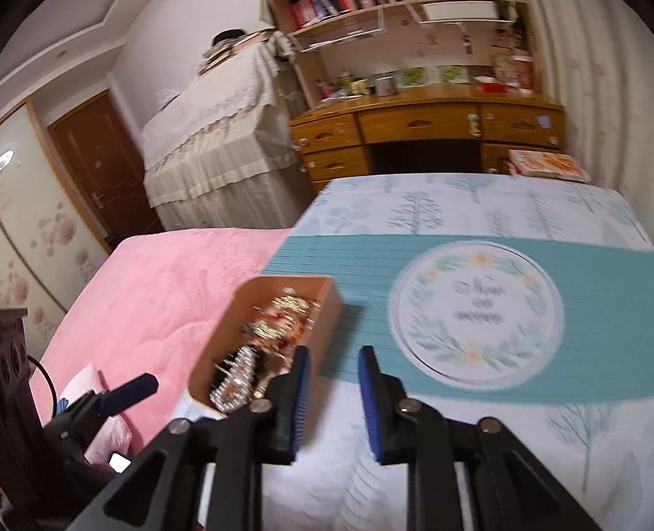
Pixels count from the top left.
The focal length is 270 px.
In camera coordinates, the spot at column 245, row 491 has a depth of 0.044 metres.
Comparing the spot at column 437, row 342 and the spot at column 208, row 108, the more distant object is the spot at column 208, row 108.
The 3D distance between the spot at column 327, row 430 and the spot at column 289, row 295 comes to 0.176 metres.
A straight line from the spot at column 437, row 342 to the spot at column 486, row 150 would be 0.937 metres long.
The camera sees the spot at column 120, row 312 at a depth of 0.807 metres.
